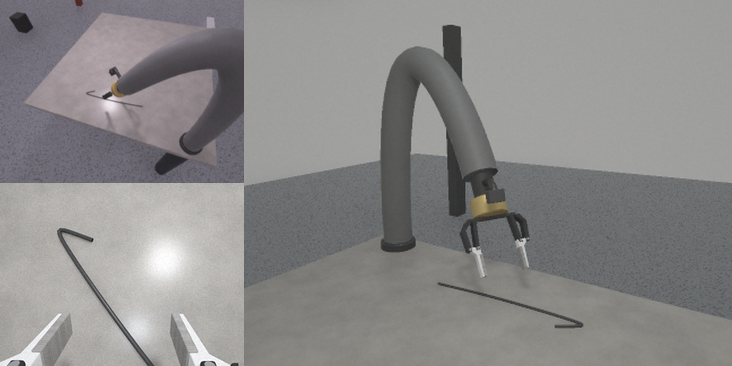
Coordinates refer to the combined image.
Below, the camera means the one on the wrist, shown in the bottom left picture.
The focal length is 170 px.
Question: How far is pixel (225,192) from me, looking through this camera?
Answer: 22.9 cm.

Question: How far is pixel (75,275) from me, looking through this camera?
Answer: 21.2 cm.

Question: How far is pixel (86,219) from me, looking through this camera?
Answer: 23.6 cm.

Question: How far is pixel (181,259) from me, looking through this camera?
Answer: 20.4 cm.

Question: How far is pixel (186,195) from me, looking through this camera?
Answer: 23.4 cm.

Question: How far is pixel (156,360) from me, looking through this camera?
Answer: 17.2 cm.

